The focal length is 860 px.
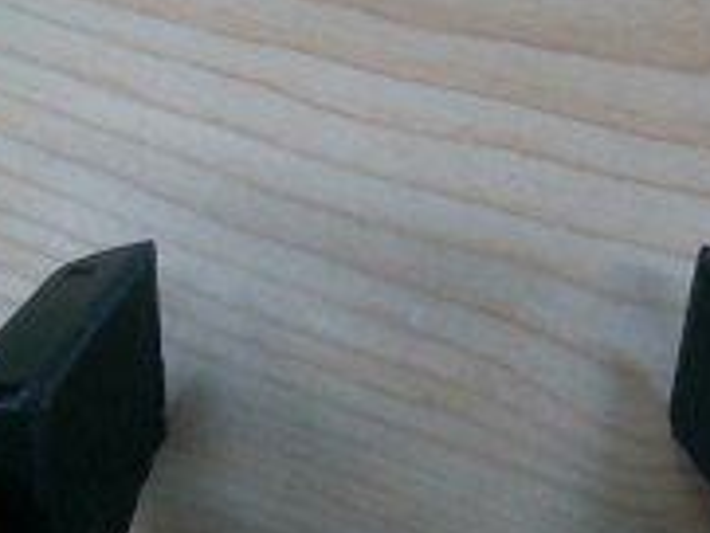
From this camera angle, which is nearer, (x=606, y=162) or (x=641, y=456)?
(x=641, y=456)

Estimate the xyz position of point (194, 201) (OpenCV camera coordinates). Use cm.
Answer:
(-2.3, -0.9, 12.3)

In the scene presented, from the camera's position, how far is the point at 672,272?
0.389 feet

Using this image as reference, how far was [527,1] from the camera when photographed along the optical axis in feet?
0.470

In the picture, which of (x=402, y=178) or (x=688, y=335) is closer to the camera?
(x=688, y=335)

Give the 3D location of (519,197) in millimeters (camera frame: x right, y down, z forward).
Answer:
(24, -10, 124)

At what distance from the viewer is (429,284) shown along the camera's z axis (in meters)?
0.117

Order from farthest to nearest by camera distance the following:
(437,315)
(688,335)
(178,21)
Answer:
(178,21), (437,315), (688,335)

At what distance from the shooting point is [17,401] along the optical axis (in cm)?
6.2

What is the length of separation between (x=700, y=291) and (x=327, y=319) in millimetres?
47

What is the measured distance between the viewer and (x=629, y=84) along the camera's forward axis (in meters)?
0.135

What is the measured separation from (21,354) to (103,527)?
17 mm

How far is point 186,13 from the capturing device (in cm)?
14.1

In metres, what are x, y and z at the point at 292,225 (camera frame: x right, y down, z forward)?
(-0.009, -0.006, 0.121)

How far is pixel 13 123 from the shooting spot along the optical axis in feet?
0.425

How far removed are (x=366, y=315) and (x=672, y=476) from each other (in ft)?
0.141

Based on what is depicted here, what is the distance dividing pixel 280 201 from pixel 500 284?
33 millimetres

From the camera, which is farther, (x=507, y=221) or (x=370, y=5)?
(x=370, y=5)

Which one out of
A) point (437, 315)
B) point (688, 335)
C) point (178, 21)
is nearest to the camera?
point (688, 335)

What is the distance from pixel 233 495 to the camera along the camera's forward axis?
103 mm

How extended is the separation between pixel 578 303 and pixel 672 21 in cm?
5.7

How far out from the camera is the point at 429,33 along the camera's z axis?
0.458 ft

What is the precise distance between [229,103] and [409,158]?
0.029 metres
